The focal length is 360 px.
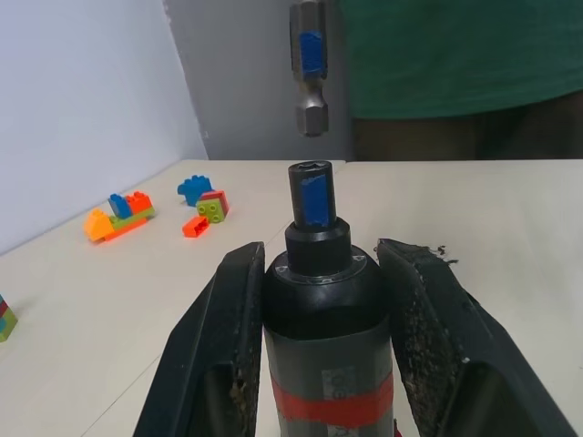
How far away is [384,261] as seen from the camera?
0.089 metres

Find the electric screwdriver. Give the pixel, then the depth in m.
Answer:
(322, 300), 0.080 m

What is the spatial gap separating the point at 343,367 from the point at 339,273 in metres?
0.022

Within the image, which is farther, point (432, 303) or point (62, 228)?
point (62, 228)

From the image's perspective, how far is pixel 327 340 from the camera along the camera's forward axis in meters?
0.081

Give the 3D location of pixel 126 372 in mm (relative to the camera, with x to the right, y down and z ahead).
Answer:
(-125, 116, 271)

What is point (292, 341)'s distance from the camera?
3.28 inches

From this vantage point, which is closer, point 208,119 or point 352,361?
point 352,361

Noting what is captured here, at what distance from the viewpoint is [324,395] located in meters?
0.085

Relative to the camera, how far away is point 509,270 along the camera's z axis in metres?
0.295

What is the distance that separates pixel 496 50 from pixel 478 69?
1.16 inches

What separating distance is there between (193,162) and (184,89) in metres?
0.173

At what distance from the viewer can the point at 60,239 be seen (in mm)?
545

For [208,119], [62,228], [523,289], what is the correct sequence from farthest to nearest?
1. [208,119]
2. [62,228]
3. [523,289]

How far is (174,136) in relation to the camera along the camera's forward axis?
79.8 cm

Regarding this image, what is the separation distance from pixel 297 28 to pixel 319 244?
0.049 meters

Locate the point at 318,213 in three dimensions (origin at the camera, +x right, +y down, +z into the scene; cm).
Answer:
(0.6, -0.2, 8.5)

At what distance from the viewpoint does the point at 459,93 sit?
511 mm
